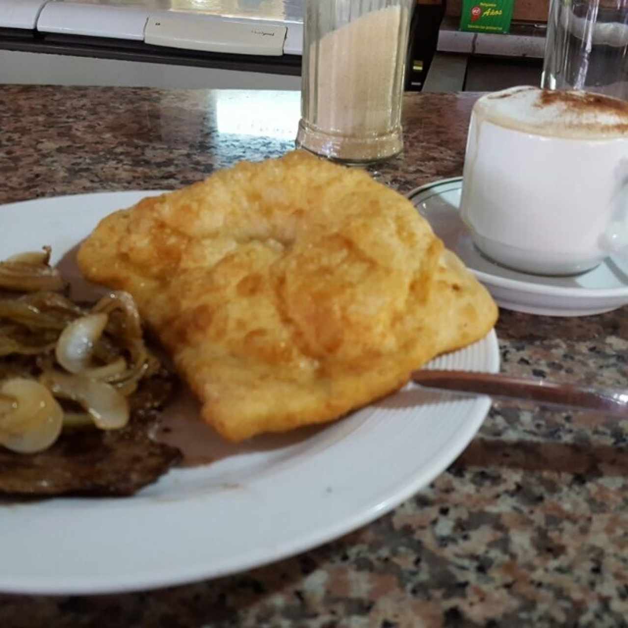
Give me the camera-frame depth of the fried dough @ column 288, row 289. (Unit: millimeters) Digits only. 416
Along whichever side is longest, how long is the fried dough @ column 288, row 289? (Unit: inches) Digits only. 6.4
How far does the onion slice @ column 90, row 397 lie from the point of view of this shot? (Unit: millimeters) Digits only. 399
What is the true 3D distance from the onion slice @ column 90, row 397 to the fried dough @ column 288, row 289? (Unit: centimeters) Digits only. 8.3
